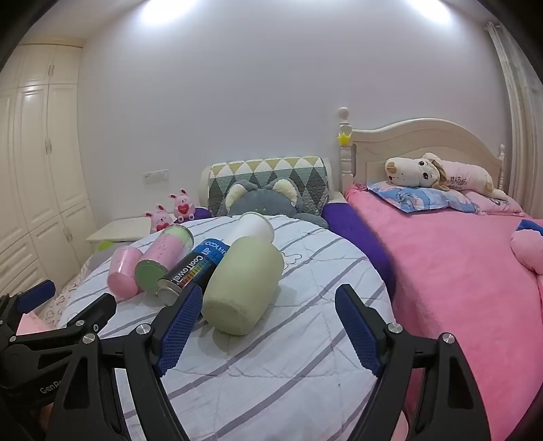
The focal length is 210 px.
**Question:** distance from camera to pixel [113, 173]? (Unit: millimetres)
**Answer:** Approximately 1348 millimetres.

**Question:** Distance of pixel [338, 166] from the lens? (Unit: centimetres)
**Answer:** Maybe 118.7 centimetres.

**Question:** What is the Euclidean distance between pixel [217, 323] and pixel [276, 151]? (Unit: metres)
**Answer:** About 1.153 metres apart.

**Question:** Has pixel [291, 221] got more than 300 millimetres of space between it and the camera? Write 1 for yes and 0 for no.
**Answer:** 1

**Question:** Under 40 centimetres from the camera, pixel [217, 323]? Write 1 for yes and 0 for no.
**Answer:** 1

